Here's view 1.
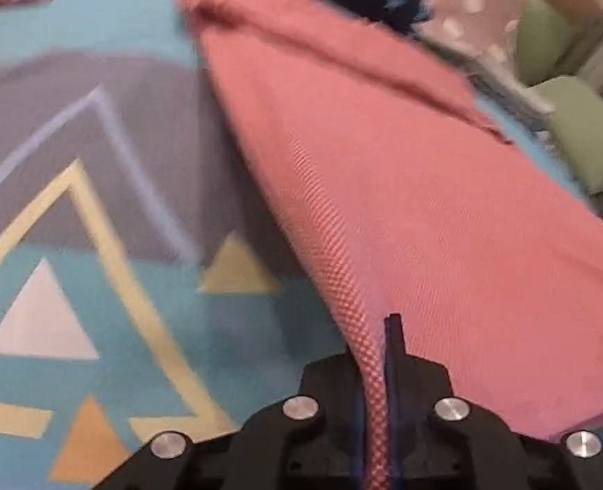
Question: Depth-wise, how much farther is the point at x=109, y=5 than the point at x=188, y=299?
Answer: 142 millimeters farther.

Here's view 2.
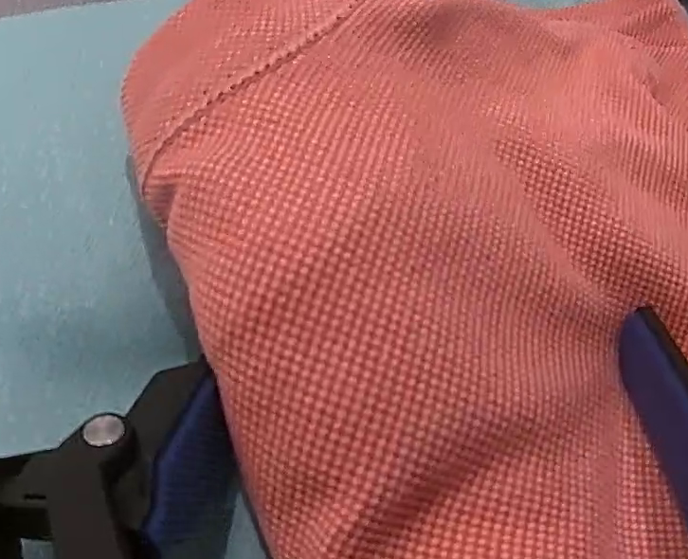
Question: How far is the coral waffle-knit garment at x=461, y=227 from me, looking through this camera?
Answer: It's about 94 millimeters away.

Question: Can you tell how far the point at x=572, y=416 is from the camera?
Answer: Looks like 95 millimeters.

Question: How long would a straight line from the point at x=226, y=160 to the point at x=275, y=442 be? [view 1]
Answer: About 188 millimeters, straight-line.

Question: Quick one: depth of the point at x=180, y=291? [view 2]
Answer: The camera is 116 millimeters from the point at x=180, y=291.

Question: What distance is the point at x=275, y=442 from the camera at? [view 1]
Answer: The depth is 69 millimeters.

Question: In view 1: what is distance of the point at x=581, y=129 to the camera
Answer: About 1141 millimeters.

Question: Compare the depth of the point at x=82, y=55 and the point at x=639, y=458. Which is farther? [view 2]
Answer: Looks like the point at x=82, y=55.

